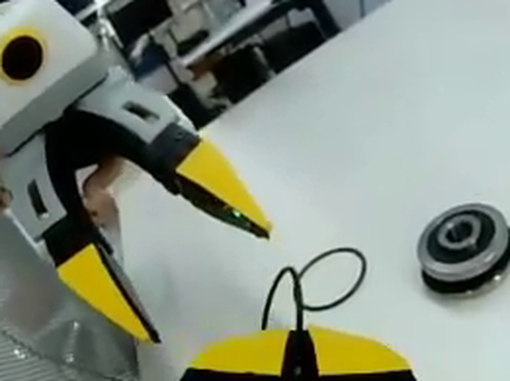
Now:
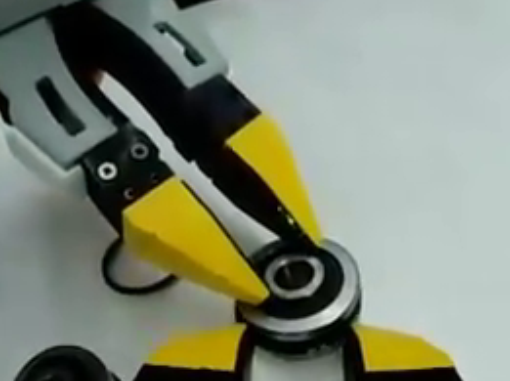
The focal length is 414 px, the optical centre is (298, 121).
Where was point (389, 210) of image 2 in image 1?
[493, 178]
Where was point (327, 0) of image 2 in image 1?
[376, 42]
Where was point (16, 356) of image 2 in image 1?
out of view
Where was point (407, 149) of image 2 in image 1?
[489, 132]
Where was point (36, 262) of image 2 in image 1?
[223, 318]
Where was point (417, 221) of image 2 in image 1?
out of view
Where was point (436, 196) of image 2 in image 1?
out of view
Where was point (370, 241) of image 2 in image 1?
[487, 204]
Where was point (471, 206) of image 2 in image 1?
out of view
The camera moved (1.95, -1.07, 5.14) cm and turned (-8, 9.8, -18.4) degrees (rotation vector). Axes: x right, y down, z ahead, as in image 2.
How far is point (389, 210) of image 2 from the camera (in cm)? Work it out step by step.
In image 1: (493, 178)
Lens distortion: too large to triangulate
Estimated depth ≈ 17.3 cm
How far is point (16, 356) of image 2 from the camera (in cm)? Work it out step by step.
In image 1: out of view, so can't triangulate
Estimated depth ≈ 11.7 cm
